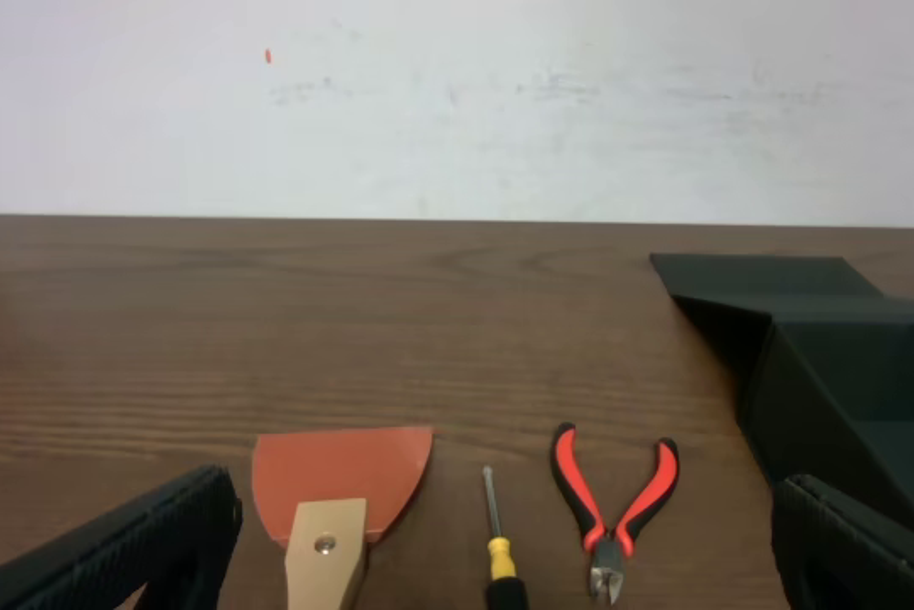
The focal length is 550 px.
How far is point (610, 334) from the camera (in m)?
0.440
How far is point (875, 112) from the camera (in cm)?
61.2
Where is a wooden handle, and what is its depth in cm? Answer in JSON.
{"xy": [325, 548], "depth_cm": 25.7}
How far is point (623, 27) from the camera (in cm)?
57.5
